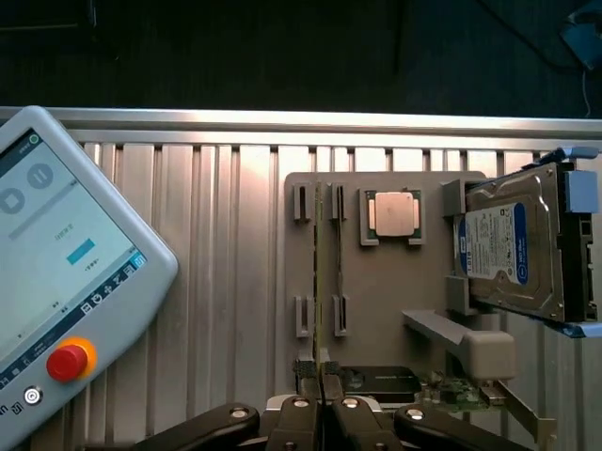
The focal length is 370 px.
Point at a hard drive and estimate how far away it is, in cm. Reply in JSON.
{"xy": [523, 240], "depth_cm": 25.9}
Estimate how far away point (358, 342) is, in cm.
36.4
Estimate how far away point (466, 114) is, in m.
1.266
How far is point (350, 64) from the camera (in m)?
1.257
